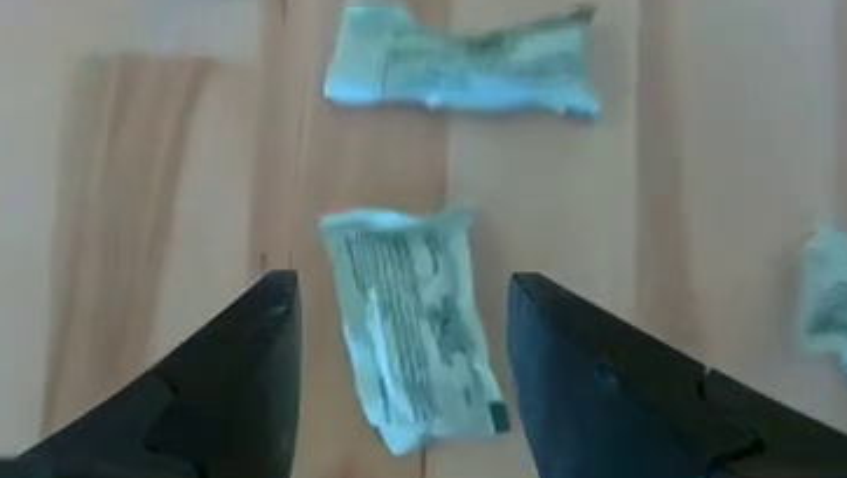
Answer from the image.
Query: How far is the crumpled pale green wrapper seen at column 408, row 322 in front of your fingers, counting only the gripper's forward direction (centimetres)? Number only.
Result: 4.6
